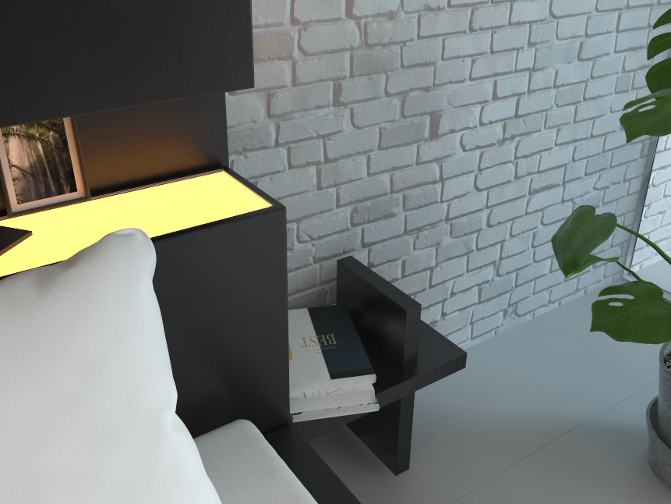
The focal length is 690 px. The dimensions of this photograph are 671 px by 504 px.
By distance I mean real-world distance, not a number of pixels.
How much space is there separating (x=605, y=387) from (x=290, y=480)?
1191 mm

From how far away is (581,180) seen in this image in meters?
2.06

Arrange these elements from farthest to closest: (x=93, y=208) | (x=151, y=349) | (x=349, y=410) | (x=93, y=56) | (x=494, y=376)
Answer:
1. (x=494, y=376)
2. (x=349, y=410)
3. (x=93, y=208)
4. (x=93, y=56)
5. (x=151, y=349)

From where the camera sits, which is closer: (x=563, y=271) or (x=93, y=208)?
(x=93, y=208)

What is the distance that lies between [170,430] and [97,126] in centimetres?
52

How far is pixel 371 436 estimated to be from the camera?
1676 millimetres

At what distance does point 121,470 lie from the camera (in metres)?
0.77

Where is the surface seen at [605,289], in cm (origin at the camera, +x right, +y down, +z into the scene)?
(60, 8, 155)

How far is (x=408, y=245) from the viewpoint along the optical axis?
1.74 meters

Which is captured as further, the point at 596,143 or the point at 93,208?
the point at 596,143

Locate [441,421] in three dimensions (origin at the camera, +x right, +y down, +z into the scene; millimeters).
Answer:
(268, 428, 1789)

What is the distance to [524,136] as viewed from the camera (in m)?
1.83

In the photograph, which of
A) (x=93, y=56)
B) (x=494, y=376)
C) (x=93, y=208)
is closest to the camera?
(x=93, y=56)

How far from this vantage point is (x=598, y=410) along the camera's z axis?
6.02 feet

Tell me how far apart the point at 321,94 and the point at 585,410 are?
3.57ft

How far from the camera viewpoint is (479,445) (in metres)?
1.72

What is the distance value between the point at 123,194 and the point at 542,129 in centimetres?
120

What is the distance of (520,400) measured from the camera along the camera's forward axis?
1.87 m

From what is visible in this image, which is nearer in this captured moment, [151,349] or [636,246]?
[151,349]

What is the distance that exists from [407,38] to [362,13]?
0.14m

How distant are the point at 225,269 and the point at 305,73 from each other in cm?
49

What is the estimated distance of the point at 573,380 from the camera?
1.94 metres

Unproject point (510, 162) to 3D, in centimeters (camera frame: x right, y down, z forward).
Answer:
(47, -24, 184)
